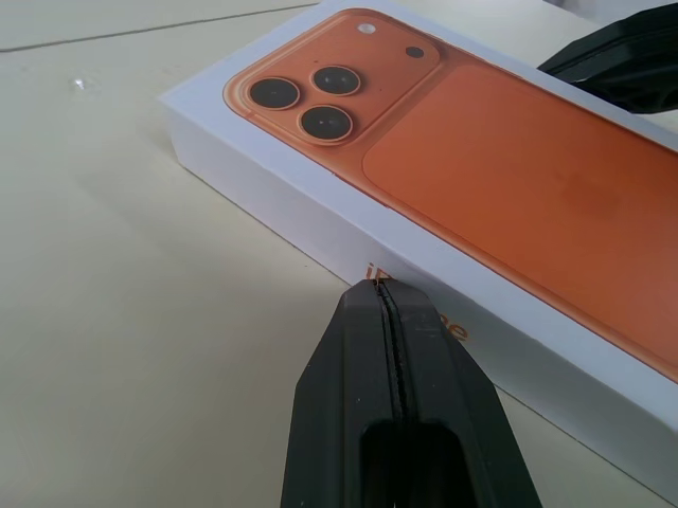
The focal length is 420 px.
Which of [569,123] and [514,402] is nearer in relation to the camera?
[514,402]

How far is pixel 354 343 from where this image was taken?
67 millimetres

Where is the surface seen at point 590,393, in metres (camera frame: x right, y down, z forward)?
(0.050, 0.027, 0.082)

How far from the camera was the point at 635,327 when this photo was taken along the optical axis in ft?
0.280

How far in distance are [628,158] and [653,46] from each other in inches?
1.34

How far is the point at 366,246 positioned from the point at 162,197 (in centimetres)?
6.7

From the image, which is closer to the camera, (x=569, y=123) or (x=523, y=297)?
(x=523, y=297)

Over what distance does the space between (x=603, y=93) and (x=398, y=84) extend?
0.225ft

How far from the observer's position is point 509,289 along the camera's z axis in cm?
8.7

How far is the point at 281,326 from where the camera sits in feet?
0.333

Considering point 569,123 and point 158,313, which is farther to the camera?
point 569,123

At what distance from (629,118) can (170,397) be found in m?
0.150

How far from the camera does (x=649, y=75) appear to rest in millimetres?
125

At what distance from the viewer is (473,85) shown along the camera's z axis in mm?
128

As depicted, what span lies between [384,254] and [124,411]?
2.43 inches

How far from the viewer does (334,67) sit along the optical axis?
0.412 ft

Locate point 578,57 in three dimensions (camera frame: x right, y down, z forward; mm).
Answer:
(77, -64, 132)

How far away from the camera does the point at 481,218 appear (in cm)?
9.7

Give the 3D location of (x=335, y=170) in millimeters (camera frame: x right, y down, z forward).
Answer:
(-1, -21, 101)

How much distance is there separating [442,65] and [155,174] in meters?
0.097

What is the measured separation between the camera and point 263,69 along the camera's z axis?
0.121 meters
